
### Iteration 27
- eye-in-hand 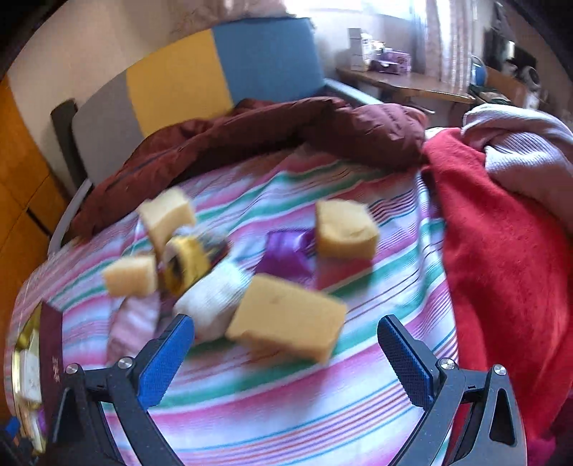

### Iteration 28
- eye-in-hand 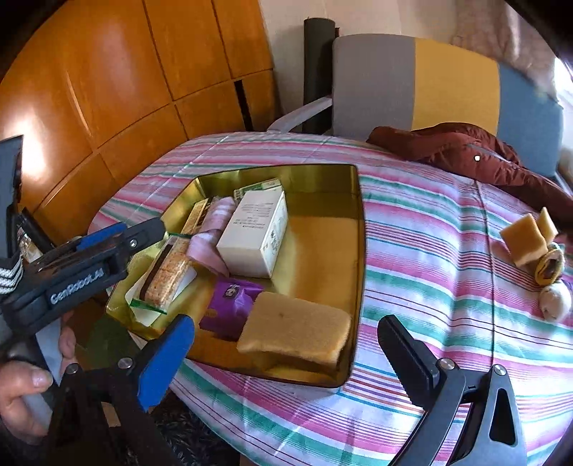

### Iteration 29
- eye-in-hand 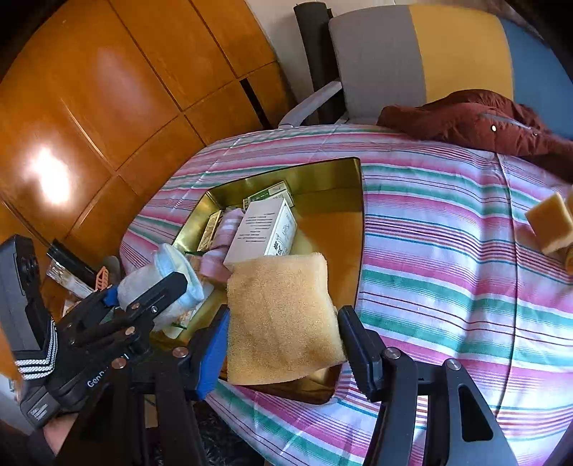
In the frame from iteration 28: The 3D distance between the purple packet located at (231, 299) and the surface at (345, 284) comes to 11.6 centimeters.
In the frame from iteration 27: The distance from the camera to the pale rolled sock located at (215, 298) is 17.0 centimeters.
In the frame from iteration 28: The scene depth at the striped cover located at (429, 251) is 22.4 centimeters.
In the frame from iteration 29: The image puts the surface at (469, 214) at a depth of 19.9 centimeters.
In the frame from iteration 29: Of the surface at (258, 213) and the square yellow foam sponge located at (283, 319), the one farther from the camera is the surface at (258, 213).
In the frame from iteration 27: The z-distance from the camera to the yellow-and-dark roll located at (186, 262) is 18.7 centimeters.
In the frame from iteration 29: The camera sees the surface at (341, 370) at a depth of 12.3 centimeters.
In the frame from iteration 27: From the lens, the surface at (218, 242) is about 20.6 centimeters away.
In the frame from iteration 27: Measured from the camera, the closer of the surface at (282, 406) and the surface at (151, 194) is the surface at (282, 406).
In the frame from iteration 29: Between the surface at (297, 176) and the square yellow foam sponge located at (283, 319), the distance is 25.4 centimeters.
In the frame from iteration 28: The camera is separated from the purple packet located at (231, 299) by 19.8 centimeters.
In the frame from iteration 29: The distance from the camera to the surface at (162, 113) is 66.4 centimeters.
